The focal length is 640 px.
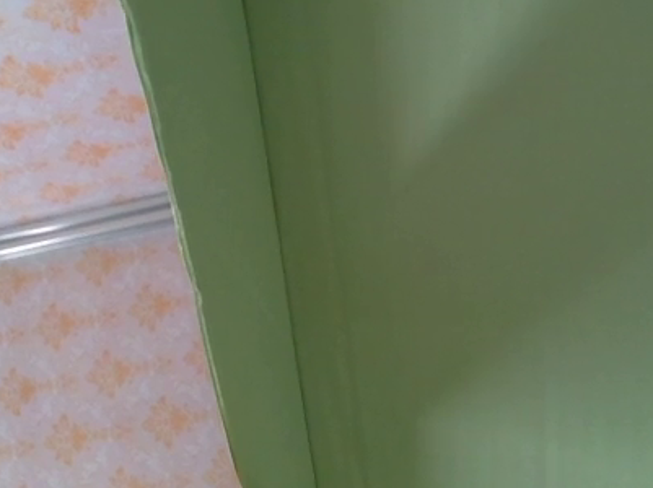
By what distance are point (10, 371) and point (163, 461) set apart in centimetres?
22.7

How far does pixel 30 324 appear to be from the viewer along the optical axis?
764 mm

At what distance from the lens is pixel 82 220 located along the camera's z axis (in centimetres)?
78.0

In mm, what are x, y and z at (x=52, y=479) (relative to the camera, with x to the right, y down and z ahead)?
(-324, 278, 706)

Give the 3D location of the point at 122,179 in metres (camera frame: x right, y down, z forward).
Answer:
(-0.237, -0.075, 0.727)

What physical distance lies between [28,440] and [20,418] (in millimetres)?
28

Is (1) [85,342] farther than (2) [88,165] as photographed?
Yes

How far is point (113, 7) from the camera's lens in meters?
0.472

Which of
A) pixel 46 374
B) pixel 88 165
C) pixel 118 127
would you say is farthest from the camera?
pixel 46 374

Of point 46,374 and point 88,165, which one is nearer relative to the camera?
point 88,165

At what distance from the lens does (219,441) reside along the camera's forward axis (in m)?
0.718

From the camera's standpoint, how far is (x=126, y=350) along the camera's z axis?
75.3 centimetres

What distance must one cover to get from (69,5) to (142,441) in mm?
483

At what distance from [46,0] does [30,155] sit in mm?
227

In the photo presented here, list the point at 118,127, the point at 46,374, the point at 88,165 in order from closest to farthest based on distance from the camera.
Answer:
the point at 118,127
the point at 88,165
the point at 46,374

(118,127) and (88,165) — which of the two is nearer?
(118,127)

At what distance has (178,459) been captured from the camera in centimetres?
71.1

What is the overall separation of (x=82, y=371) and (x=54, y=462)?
4.42 inches

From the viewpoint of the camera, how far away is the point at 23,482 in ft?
2.312

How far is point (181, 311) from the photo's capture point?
767 mm

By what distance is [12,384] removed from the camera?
74.1cm

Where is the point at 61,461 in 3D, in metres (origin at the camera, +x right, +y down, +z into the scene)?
(-0.315, 0.258, 0.712)

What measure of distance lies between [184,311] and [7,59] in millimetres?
366
